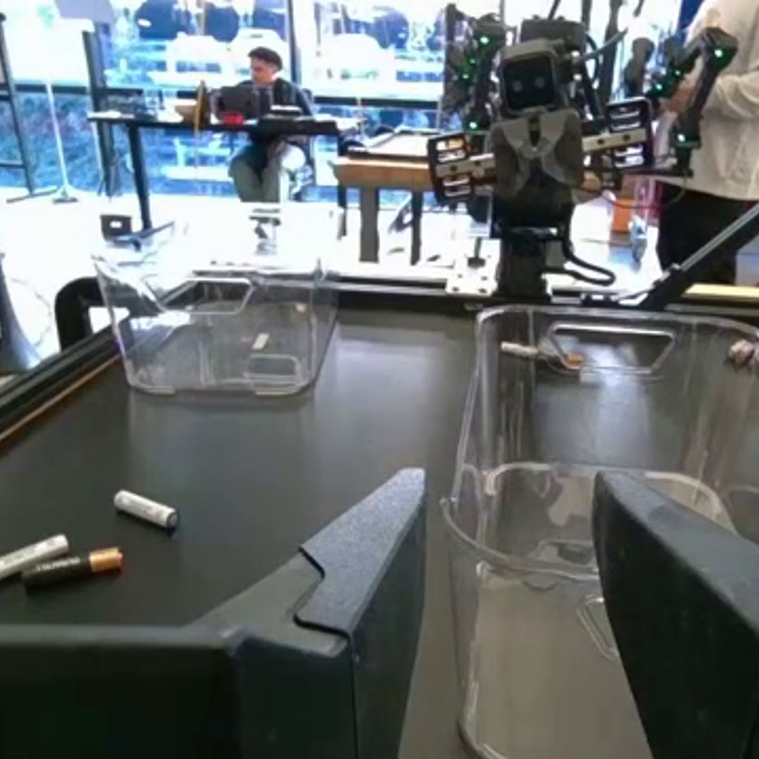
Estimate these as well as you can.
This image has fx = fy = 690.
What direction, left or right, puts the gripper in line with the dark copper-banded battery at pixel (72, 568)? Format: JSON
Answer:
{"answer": "left"}
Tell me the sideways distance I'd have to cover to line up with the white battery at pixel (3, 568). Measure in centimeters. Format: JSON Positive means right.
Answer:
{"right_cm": -22.9}
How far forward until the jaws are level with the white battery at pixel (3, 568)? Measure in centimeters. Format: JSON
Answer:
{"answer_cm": 18.1}
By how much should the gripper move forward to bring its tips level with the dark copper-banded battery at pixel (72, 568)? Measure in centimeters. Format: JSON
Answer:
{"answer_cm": 18.4}
